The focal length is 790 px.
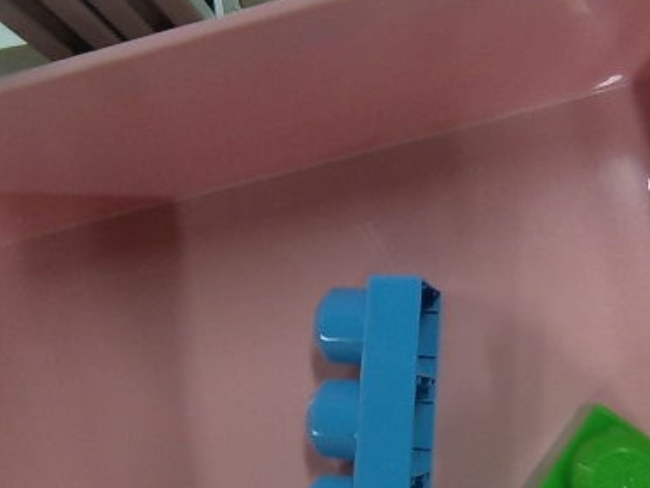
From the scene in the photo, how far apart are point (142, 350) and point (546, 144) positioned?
0.17 meters

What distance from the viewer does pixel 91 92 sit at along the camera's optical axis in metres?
0.23

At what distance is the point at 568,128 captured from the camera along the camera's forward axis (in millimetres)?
289

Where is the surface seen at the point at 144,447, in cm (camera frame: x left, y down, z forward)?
(6.8, 7.7, 29.9)

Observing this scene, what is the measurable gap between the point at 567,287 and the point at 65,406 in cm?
19.5

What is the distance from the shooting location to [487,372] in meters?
0.28

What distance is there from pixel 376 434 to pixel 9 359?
6.20 inches

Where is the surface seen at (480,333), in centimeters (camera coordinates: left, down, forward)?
(-5.6, 3.2, 28.1)

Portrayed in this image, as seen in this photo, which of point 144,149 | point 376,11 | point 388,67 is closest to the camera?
point 376,11

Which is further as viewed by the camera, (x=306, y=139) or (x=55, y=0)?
(x=306, y=139)

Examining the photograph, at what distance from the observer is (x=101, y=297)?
1.035ft

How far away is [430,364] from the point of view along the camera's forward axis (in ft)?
0.90

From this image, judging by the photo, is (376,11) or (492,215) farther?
(492,215)

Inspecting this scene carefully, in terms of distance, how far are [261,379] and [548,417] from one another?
10.5 cm

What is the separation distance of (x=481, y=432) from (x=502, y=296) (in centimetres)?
4.9

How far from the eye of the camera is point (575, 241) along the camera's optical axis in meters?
0.28

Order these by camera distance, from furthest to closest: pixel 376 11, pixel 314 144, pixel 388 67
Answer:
pixel 314 144, pixel 388 67, pixel 376 11

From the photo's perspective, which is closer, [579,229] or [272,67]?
[272,67]

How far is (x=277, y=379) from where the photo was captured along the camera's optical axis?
0.29 meters

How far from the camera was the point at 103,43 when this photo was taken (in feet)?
0.95

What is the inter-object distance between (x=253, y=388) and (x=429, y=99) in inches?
4.84

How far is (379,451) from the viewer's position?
0.809 feet

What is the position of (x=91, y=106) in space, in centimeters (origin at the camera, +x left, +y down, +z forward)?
(6.8, -4.0, 23.8)
